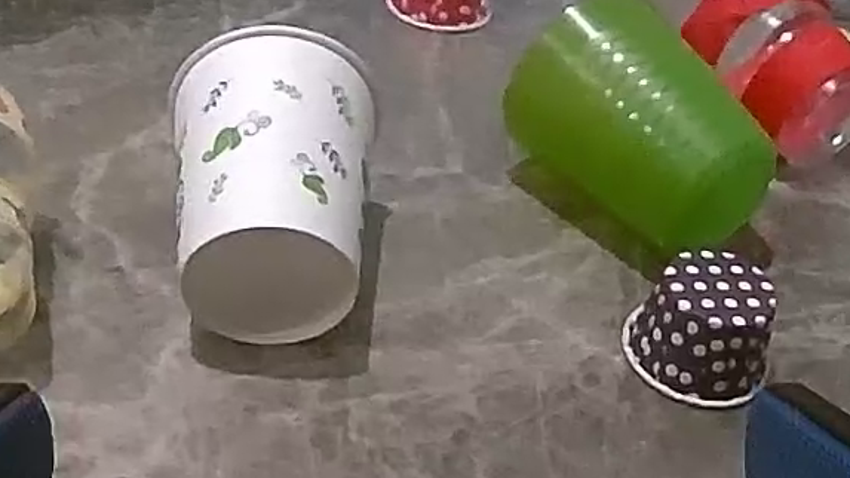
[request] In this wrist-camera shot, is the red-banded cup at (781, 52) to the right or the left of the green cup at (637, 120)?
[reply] right
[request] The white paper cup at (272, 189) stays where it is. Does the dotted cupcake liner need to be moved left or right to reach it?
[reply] left
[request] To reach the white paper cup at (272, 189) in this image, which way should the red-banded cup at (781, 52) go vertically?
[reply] down
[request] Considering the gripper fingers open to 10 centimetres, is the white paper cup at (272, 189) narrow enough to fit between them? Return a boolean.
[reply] true
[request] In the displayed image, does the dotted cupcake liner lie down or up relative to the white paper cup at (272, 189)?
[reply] down
